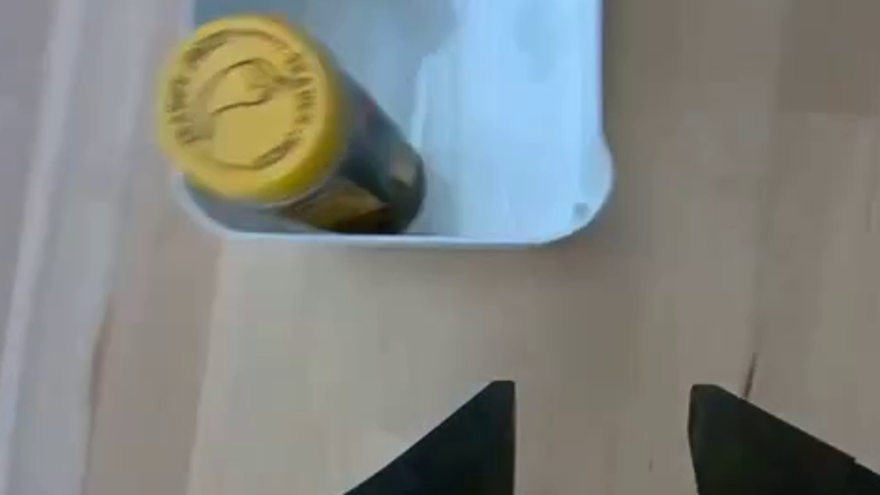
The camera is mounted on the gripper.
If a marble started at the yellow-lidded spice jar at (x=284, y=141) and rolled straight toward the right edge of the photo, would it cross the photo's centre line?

yes

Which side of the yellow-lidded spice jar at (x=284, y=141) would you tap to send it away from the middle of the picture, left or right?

right

